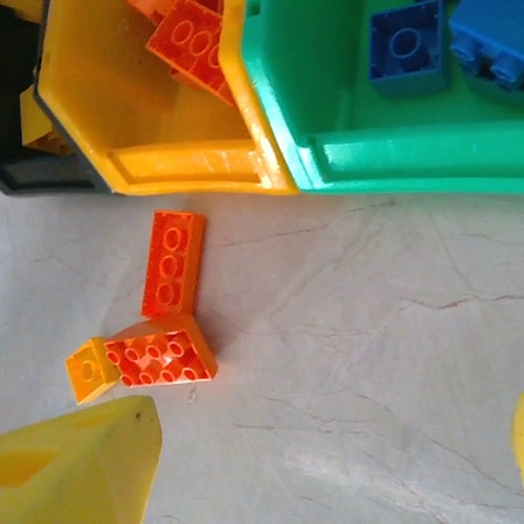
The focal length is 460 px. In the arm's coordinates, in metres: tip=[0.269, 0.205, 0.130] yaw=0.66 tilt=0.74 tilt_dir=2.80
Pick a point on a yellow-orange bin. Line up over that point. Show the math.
Yellow-orange bin: pixel (157, 135)
Going straight down, the gripper lands at: (457, 360)
Offset right in the image ≈ -0.163 m
Offset up in the image ≈ 0.126 m
Image right, in the arm's axes = (cos(yaw), sin(yaw)) = (cos(0.66), sin(0.66)) = (0.790, 0.613)
Image up, in the arm's axes = (-sin(yaw), cos(yaw)) = (-0.613, 0.790)
Move = offset right × image right + offset up × image up = -0.163 × (0.790, 0.613) + 0.126 × (-0.613, 0.790) = (-0.206, 0.000) m
New position = tip + move = (0.269, 0.205) + (-0.206, 0.000) = (0.063, 0.205) m
Length of the move = √((-0.206)² + 0.000²) = 0.206 m
Lined up to begin with (within 0.02 m)? 0.206 ≥ 0.02, so no
